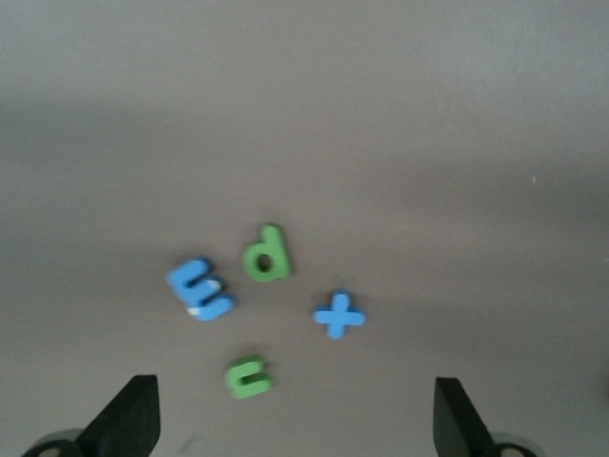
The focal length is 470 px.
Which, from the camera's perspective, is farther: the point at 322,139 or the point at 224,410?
the point at 224,410

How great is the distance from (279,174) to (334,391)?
14.6cm

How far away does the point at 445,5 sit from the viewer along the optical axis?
237mm

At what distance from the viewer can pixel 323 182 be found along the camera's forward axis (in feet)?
0.87

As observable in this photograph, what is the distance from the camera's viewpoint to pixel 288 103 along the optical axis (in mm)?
254

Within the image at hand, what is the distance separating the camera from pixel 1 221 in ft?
0.91

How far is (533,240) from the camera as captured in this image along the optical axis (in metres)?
0.27

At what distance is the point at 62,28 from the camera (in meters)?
0.25

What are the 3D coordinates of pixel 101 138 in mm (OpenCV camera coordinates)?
(-112, -50, 263)

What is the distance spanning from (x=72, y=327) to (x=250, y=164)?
15.3 cm

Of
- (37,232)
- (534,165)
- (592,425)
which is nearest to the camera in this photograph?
(534,165)

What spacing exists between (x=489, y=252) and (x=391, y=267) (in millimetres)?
59

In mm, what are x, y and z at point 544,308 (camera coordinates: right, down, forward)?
(149, 49, 282)

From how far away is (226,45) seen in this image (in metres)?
0.25

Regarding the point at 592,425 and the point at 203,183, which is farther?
the point at 592,425

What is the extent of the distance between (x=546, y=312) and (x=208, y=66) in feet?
0.81

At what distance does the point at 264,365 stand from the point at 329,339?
0.149 ft

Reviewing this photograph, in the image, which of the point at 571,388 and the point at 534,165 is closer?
the point at 534,165

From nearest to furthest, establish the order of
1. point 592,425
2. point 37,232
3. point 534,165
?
point 534,165
point 37,232
point 592,425

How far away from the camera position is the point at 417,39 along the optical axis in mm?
242

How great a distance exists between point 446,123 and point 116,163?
186 millimetres

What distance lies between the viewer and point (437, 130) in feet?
0.84

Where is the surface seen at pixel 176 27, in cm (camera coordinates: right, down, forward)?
(-6.6, -10.5, 24.5)
